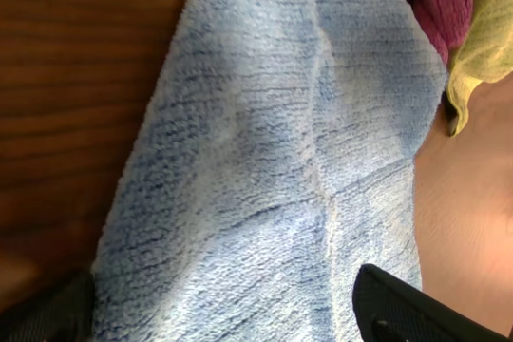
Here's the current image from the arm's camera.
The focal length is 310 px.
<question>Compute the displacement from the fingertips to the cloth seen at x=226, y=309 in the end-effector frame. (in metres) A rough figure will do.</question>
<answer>right 0.00 meters, down 0.04 meters, forward 0.03 meters</answer>
